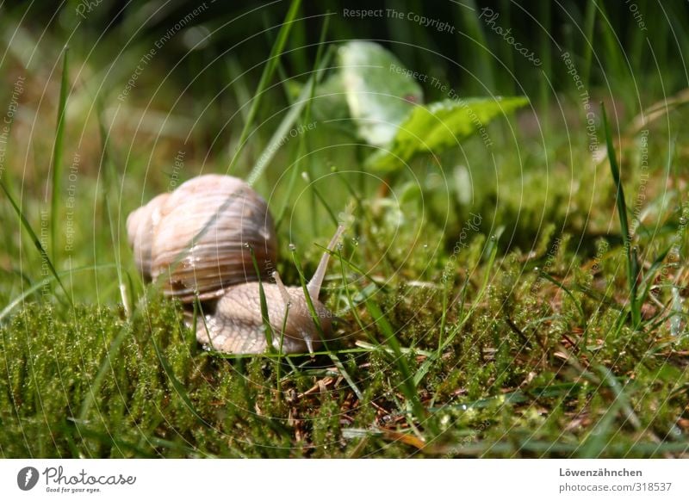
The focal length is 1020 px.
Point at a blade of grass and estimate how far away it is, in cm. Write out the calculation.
Location: (623, 225)
Endpoints: (602, 102), (638, 326)
Apparent size = √((638 − 602)² + (326 − 102)²) = 227 px
Actual size ≈ 5.7 cm
Distance = focal length × actual size ÷ apparent size = 1020 × 5.7 ÷ 227 = 25.6 cm
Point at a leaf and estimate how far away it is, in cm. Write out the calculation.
Location: (442, 127)
Endpoints: (366, 162), (523, 96)
Apparent size = √((523 − 366)² + (162 − 96)²) = 170 px
Actual size ≈ 5.2 cm
Distance = focal length × actual size ÷ apparent size = 1020 × 5.2 ÷ 170 = 31.2 cm
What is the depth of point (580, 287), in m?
0.26
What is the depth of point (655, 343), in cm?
25.1
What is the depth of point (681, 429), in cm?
23.8
